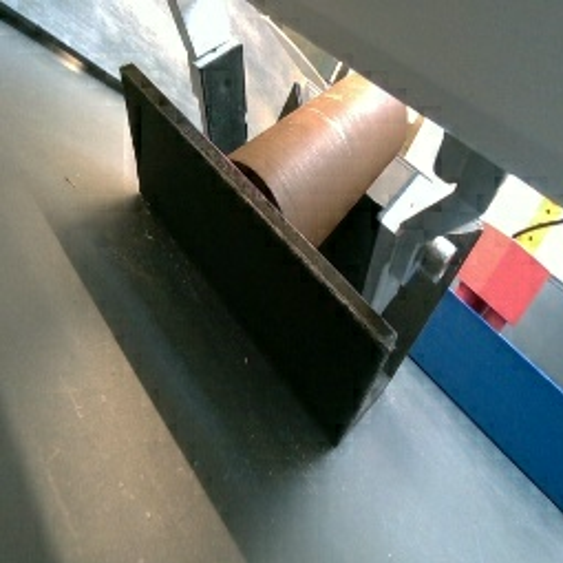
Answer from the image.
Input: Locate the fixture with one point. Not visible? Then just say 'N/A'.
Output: (257,263)
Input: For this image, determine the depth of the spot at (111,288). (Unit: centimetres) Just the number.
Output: 9.5
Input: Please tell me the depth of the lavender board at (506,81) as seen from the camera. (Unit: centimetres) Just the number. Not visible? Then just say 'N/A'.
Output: N/A
